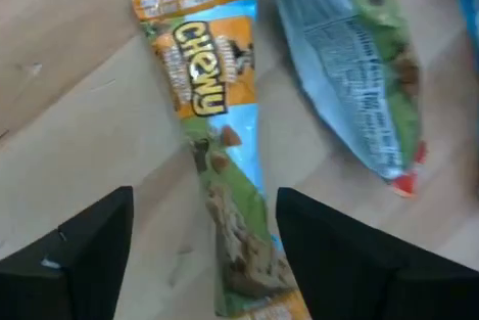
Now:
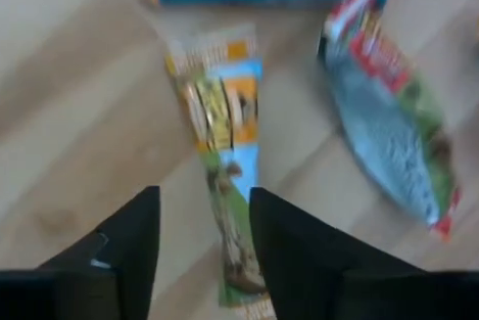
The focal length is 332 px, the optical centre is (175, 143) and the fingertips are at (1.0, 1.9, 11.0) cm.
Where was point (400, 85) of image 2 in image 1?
out of view
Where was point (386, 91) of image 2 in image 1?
out of view
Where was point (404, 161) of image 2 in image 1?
[363, 97]
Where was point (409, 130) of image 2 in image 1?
[368, 52]
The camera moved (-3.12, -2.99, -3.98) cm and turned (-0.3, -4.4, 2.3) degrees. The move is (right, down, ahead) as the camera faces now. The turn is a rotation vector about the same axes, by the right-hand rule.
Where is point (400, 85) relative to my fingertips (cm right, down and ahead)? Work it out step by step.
Match in image 1: out of view, so can't triangulate
Depth ≈ 14.2 cm
Right of the camera ≈ 9.8 cm
Down from the camera ≈ -2.5 cm
Offset = (right, down, depth) - fingertips = (9.8, -2.5, 14.2) - (1.0, 1.9, 11.0) = (8.8, -4.4, 3.2) cm
If I closed now, would that point be between the fingertips? no
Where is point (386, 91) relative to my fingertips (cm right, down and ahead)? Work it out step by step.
Match in image 1: out of view, so can't triangulate
Depth ≈ 14.2 cm
Right of the camera = (x - centre x) × depth / focal length = (386 - 175) × 14.2 / 332 = 9.0 cm
Down from the camera = (y - centre y) × depth / focal length = (91 - 143) × 14.2 / 332 = -2.2 cm
Offset = (right, down, depth) - fingertips = (9.0, -2.2, 14.2) - (1.0, 1.9, 11.0) = (8.0, -4.1, 3.2) cm
If I closed now, would that point be between the fingertips? no
